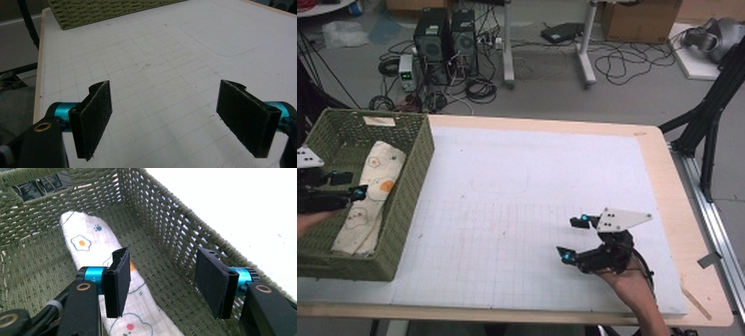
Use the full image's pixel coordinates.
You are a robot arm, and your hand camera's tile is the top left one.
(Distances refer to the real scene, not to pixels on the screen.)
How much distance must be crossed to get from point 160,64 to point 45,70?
0.638 ft

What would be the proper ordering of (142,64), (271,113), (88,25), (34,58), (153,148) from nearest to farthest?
(271,113) < (153,148) < (142,64) < (88,25) < (34,58)

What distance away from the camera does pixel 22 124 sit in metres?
0.29

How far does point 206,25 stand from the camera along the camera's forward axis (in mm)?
328

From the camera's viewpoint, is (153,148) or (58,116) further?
(153,148)

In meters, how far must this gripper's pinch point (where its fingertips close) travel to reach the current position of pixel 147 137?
0.07

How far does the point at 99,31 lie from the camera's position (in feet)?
1.14

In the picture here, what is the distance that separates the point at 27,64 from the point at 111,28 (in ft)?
4.66

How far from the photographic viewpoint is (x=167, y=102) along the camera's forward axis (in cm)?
19.3

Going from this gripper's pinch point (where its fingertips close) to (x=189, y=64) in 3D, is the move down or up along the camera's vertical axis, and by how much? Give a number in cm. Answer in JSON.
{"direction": "up", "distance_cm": 3.7}

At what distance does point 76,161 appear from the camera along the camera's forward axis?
15.0 centimetres

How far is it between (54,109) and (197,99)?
159 mm

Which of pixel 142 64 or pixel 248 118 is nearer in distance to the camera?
pixel 248 118

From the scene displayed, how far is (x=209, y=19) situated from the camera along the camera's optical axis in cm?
34.6

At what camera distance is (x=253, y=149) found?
0.07 m

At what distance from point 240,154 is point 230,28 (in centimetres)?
26.1

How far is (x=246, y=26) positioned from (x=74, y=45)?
13.99 inches

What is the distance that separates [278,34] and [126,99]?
0.31m

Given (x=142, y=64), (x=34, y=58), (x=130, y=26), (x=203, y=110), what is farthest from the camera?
(x=34, y=58)

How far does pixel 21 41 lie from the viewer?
1692 mm

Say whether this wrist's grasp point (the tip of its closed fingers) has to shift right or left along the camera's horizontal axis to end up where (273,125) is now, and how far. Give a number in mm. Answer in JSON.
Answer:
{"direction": "right", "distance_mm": 44}

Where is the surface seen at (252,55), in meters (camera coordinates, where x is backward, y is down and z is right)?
(-0.246, -0.047, 0.170)

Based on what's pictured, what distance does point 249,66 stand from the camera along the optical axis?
22.7cm

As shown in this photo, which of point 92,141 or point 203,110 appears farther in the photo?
point 203,110

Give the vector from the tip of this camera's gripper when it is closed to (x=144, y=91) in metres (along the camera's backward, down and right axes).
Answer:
(-0.096, 0.004, -0.014)

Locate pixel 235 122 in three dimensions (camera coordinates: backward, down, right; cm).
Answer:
(-8.6, 2.2, 5.0)

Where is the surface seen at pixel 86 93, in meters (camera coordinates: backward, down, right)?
(-0.213, 0.014, -0.088)
